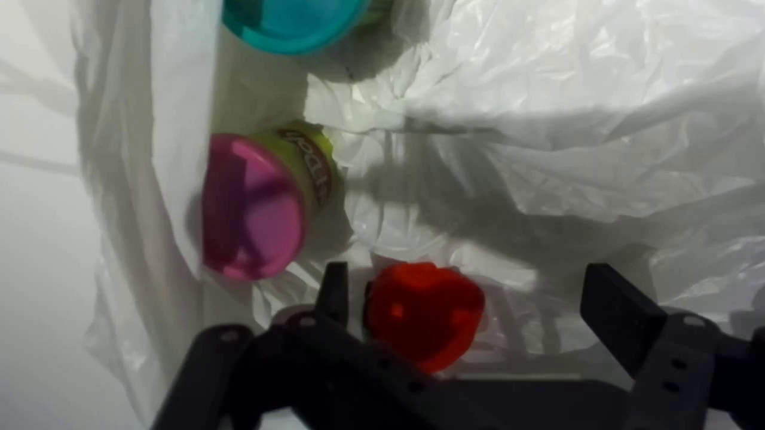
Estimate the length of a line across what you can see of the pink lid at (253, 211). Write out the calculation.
True span ≈ 4.7 cm
Endpoints: (253, 142), (253, 279)
Span in the image = 279 − 142 = 137 px
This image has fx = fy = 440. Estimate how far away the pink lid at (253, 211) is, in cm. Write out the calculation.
Distance from the camera = focal length × true span / span in the image = 440 × 4.7 / 137 = 15.1 cm
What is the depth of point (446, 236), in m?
0.176
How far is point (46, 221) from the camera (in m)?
0.264
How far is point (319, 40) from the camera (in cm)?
11.3
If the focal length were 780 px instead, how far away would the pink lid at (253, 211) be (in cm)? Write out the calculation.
Distance from the camera = focal length × true span / span in the image = 780 × 4.7 / 137 = 26.8 cm
